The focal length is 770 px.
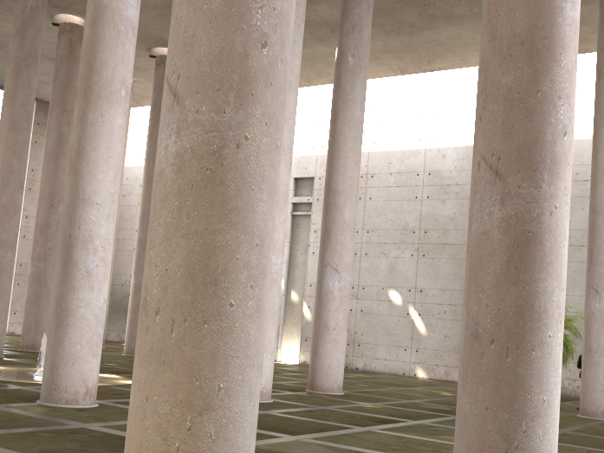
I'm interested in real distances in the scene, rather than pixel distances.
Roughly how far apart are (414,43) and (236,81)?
20465mm

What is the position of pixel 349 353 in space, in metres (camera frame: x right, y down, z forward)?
(1.76, 4.72, 28.32)

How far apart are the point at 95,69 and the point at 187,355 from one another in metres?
8.14

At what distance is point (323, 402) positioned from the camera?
589 inches

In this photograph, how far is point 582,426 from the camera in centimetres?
1459

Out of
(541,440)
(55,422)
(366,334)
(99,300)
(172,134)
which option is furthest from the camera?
(366,334)

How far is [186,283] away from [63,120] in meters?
20.9

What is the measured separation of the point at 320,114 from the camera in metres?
30.7

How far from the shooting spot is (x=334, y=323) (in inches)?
677

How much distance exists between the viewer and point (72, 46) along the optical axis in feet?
79.7

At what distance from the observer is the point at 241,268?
4573mm

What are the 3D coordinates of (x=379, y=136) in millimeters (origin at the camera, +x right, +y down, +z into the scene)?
(2941, -3391, 29078)

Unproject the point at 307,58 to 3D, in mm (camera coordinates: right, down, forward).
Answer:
(177, -5706, 26293)

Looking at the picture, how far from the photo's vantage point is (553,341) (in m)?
5.90

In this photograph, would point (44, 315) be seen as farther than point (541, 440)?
Yes

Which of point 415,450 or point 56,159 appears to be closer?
point 415,450

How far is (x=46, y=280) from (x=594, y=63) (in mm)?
18784

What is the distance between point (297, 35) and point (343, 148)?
3540mm

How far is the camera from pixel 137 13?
39.4 ft

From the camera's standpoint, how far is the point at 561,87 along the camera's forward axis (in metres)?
6.13

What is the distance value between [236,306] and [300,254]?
85.1 feet

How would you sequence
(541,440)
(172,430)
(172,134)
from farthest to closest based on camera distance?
(541,440), (172,134), (172,430)

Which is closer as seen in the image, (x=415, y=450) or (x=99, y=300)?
(x=415, y=450)
